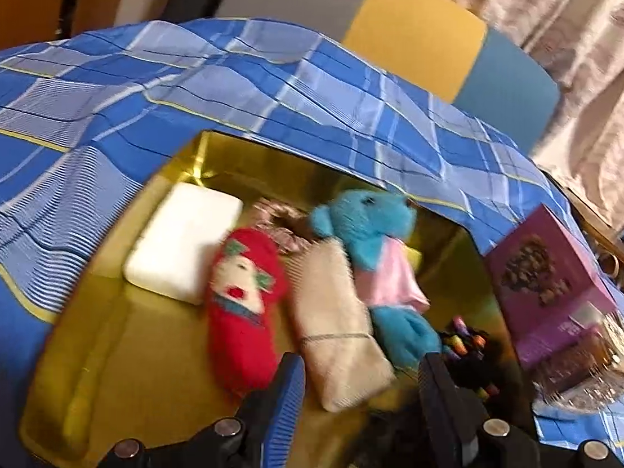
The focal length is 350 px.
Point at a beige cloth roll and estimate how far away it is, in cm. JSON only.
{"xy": [341, 321], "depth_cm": 21.2}
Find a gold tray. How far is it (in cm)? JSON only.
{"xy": [87, 326], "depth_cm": 13.7}
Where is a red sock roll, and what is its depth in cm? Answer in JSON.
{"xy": [242, 310], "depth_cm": 17.4}
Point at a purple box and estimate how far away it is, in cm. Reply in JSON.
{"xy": [549, 293], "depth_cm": 23.4}
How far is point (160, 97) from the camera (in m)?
0.345
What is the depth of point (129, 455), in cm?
6.0
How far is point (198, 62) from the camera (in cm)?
45.7
